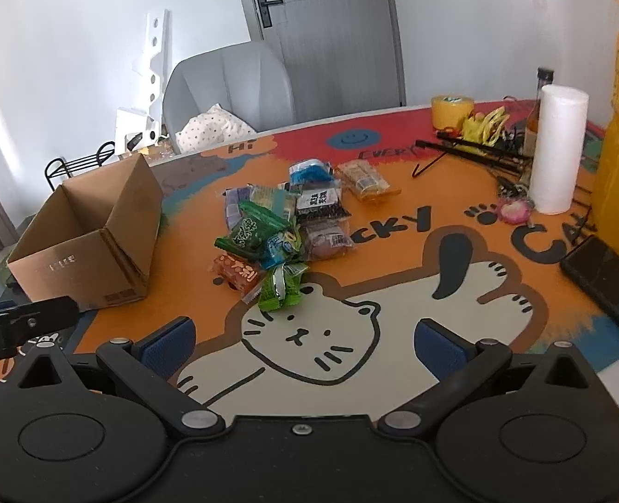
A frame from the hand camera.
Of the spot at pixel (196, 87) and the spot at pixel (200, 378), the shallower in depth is the spot at pixel (200, 378).
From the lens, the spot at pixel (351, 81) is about 192.2 centimeters away.
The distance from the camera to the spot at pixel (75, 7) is 137.1 centimeters.
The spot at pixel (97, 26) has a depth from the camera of 148.9 centimeters.
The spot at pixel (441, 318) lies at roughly 27.1 centimeters from the camera.
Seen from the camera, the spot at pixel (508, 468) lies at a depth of 4.1 centimeters.
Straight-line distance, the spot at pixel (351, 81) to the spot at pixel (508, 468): 217.6 centimeters.
